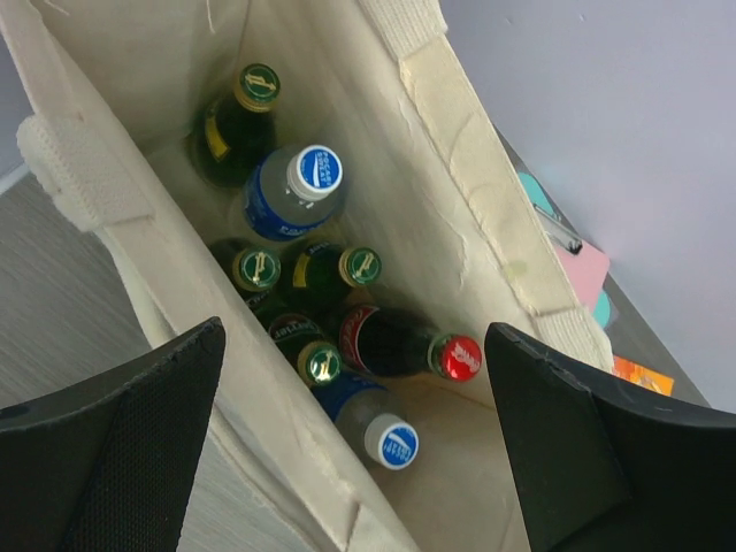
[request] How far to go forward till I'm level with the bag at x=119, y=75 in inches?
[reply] 5.6
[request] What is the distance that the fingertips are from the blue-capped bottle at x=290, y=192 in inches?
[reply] 6.6
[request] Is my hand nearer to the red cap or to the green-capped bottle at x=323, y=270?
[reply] red cap
